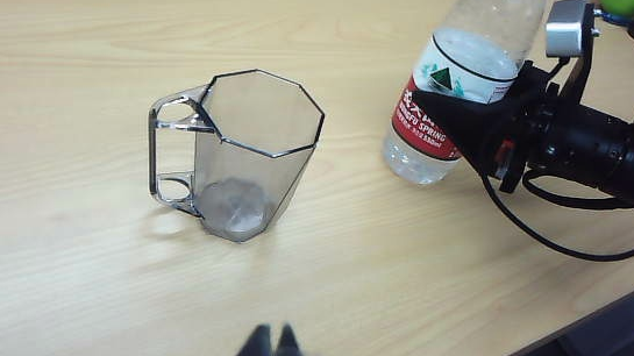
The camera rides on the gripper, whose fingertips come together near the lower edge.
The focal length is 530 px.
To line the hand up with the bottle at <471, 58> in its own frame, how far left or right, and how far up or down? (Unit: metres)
Right by 0.112 metres, down by 0.057 metres.
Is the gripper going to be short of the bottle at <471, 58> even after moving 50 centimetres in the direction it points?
No.
